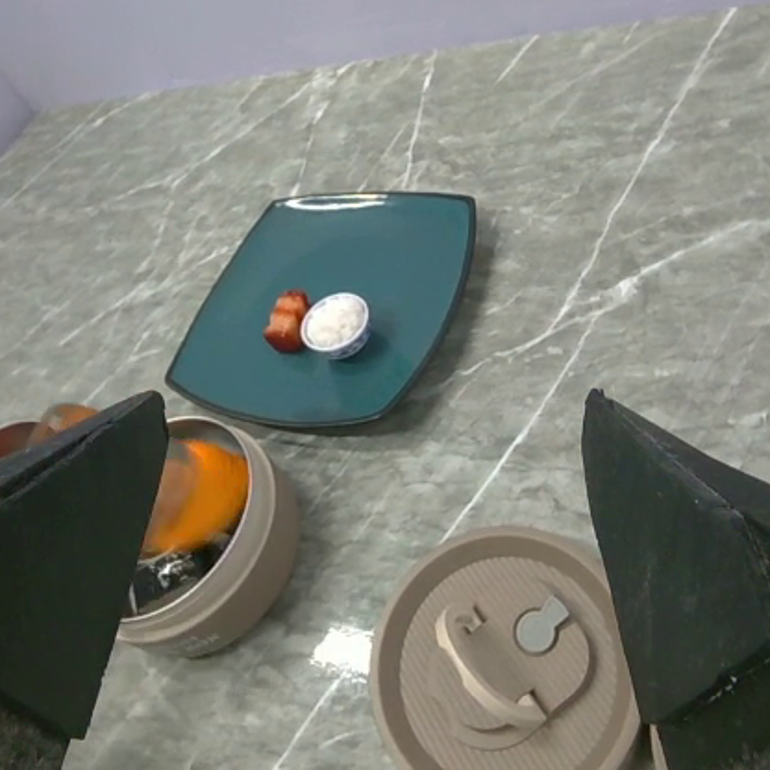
The gap from the gripper tips to the teal plate at pixel (395, 250) is around 0.335 m.
